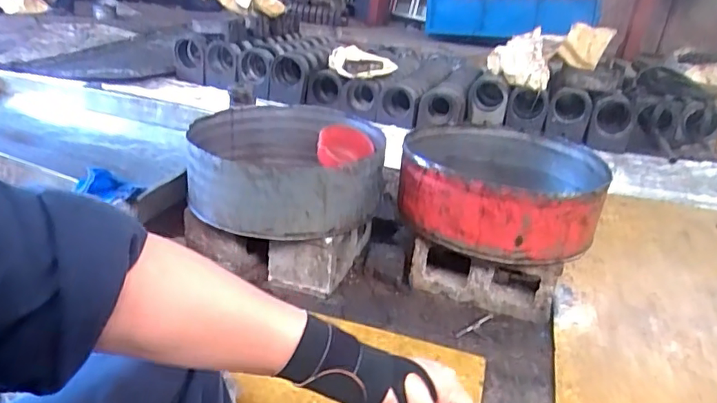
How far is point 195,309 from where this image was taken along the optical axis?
35.0 cm

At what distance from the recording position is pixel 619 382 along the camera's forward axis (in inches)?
46.47

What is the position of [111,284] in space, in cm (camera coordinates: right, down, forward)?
(-14.3, 4.8, 30.5)

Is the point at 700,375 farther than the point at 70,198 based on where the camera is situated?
Yes

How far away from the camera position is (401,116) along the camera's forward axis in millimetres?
2883

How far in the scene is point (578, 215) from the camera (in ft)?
4.129

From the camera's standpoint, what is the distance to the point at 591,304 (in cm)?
146.1

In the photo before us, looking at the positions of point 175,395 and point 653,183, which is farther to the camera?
point 653,183

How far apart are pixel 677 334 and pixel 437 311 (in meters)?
0.617

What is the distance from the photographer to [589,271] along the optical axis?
1609 mm

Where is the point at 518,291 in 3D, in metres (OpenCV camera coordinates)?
(0.443, 0.248, 1.468)

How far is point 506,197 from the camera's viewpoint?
1217 millimetres

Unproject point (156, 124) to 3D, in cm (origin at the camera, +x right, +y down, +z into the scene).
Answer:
(-85.3, -32.5, 221.6)

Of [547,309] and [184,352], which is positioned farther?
[547,309]

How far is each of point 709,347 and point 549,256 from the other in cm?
47.3

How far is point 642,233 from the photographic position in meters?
1.859

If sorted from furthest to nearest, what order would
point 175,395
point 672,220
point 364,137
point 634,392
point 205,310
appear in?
point 672,220
point 364,137
point 634,392
point 175,395
point 205,310

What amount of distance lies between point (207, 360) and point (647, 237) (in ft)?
5.997

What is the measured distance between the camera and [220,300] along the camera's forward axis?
362 mm

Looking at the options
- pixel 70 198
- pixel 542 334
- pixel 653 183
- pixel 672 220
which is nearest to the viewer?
pixel 70 198

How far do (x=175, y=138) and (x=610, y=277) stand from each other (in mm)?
1635

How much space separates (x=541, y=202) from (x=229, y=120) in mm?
989

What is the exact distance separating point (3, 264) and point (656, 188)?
2539 mm
